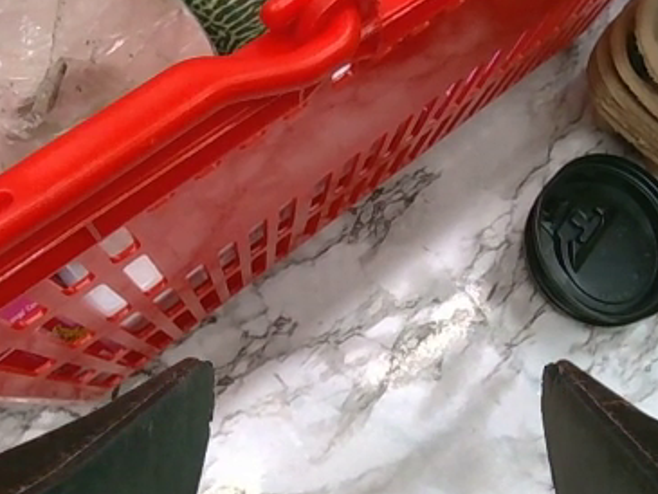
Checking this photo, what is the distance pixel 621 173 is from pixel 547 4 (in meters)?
0.12

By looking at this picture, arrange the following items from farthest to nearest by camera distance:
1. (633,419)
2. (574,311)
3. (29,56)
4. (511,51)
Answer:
(574,311)
(511,51)
(29,56)
(633,419)

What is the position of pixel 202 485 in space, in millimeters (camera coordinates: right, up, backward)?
(-62, -118, -349)

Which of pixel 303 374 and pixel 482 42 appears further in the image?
pixel 303 374

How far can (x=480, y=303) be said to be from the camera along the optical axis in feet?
1.28

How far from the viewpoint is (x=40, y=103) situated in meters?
0.20

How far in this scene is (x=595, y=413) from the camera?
106 millimetres

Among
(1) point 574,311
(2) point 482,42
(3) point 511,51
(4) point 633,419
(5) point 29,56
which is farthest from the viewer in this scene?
(1) point 574,311

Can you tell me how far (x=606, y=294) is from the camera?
14.40 inches

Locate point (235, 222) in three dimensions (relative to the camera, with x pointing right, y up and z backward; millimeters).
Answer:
(-33, 8, -257)

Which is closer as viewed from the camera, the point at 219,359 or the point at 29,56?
the point at 29,56

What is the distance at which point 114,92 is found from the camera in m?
0.22

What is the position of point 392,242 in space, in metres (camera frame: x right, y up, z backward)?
(0.036, 0.002, -0.399)

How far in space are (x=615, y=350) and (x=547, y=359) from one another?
0.138ft

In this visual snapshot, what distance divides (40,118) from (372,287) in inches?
8.63

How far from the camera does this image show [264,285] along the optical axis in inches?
15.22

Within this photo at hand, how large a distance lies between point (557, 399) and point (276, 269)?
268 millimetres

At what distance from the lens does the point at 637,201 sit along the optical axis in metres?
0.39

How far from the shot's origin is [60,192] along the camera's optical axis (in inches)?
5.36

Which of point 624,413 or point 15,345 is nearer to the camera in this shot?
point 624,413

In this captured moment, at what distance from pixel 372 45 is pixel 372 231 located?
0.771 feet

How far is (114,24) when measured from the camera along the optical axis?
8.13 inches

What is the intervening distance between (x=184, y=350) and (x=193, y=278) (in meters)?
0.09
